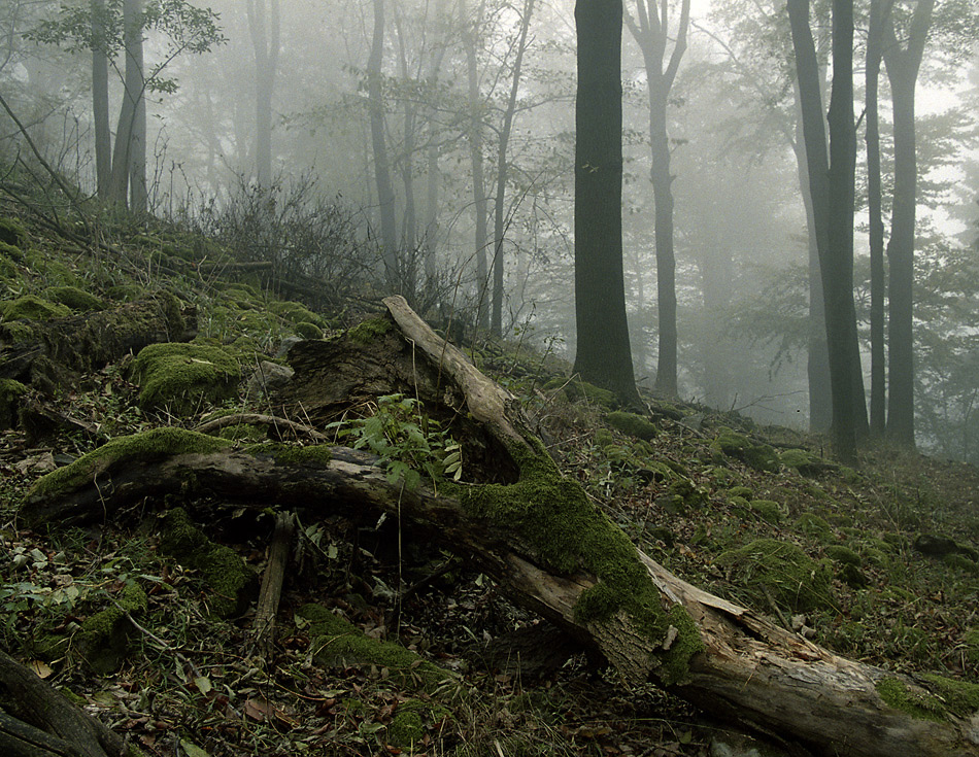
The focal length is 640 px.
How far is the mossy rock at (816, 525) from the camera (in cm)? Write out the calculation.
Opposite edges: (795, 521), (833, 539)
Real span ≈ 39.1 cm
Apparent span = √((833 - 795)² + (539 - 521)²) = 42 px
Depth = focal length · real span / apparent span = 640 · 39.1 / 42 = 595.8 cm
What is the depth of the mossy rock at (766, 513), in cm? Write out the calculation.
Opposite edges: (751, 501), (780, 521)
Real span ≈ 34.3 cm
Apparent span = √((780 - 751)² + (521 - 501)²) = 35 px
Depth = focal length · real span / apparent span = 640 · 34.3 / 35 = 627.2 cm
